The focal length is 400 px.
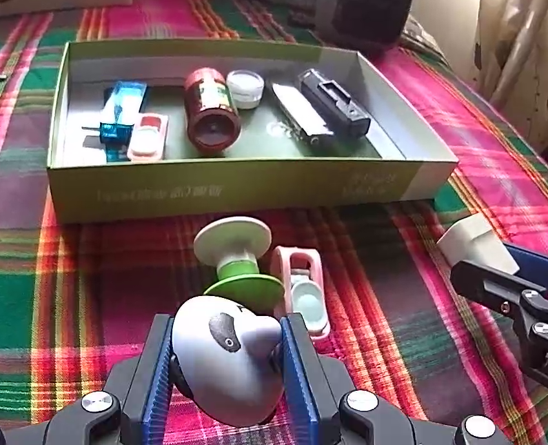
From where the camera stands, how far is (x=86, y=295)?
0.155m

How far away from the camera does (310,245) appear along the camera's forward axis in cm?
20.8

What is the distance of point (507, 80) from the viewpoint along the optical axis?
552 millimetres

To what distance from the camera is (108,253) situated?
6.77 inches

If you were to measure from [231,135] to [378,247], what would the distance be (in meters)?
0.107

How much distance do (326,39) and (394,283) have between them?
13.76 inches

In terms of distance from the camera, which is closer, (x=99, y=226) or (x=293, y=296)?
(x=293, y=296)

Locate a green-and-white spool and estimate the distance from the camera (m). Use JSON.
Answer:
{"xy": [234, 256], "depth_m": 0.162}

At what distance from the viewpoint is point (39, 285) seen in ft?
0.494

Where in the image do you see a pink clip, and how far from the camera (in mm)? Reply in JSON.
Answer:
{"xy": [305, 291], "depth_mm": 161}

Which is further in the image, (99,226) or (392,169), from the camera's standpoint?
(392,169)

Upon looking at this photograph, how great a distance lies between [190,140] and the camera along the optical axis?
0.743ft

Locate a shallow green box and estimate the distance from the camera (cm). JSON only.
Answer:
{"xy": [250, 188], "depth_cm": 19.8}

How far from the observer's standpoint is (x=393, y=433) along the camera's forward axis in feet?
0.232

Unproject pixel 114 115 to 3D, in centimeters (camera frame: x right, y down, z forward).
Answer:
(-9.3, -6.4, 21.5)

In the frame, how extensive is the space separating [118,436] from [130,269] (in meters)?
0.108

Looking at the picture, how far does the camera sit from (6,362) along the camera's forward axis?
0.124 metres

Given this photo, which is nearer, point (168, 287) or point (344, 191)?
point (168, 287)

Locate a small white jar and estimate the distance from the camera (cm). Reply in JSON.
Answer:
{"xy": [245, 88], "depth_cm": 26.9}

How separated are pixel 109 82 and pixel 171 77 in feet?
0.158

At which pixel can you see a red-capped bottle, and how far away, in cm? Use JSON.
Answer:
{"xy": [210, 108], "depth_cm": 21.5}

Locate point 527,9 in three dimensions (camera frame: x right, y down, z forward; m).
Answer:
(0.428, -0.341, 0.484)
